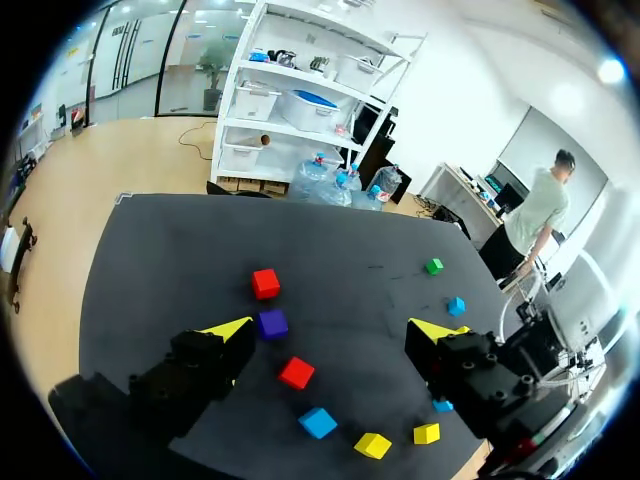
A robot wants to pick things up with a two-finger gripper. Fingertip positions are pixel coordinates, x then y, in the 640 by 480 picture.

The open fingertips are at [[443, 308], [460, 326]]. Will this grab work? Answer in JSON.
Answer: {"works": false, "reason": "misses"}

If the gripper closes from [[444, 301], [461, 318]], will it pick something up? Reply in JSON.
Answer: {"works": true}

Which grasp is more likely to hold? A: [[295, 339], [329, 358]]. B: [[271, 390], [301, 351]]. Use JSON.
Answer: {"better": "B", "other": "misses"}

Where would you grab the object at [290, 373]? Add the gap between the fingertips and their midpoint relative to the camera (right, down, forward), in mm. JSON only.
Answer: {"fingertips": [[275, 362], [311, 384]], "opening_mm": 53, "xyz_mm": [-45, 162, 224]}

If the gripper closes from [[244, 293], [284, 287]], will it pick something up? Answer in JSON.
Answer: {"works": true}

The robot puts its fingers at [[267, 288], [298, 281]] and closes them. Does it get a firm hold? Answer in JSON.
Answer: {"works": false, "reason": "finger_hits_object"}

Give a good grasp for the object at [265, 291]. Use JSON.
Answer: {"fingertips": [[242, 296], [283, 279]]}

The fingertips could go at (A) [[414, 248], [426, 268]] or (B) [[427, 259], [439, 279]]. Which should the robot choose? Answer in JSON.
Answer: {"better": "B", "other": "slips"}

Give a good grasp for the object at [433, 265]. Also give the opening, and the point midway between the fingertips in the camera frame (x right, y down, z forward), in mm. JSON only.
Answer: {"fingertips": [[423, 257], [441, 279]], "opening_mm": 76, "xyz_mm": [269, 63, 503]}

